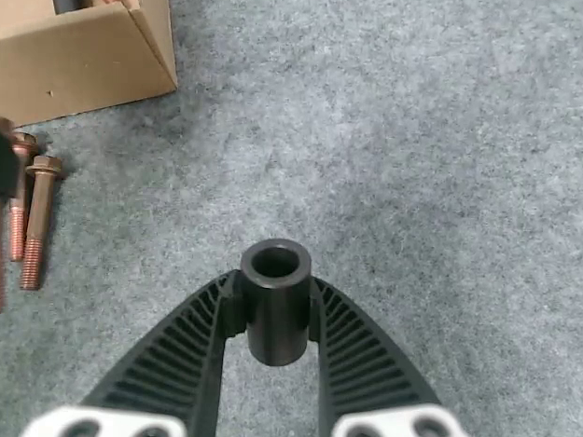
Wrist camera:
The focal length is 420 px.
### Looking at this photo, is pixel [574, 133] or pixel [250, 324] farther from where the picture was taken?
Pixel [574, 133]

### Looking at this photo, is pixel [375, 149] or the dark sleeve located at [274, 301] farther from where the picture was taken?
Pixel [375, 149]

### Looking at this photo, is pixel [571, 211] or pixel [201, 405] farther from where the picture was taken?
Pixel [571, 211]

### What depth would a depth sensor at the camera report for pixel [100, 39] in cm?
21.1 centimeters

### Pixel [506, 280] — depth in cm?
21.2 centimeters

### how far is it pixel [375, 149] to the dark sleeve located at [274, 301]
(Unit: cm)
15.1 centimeters

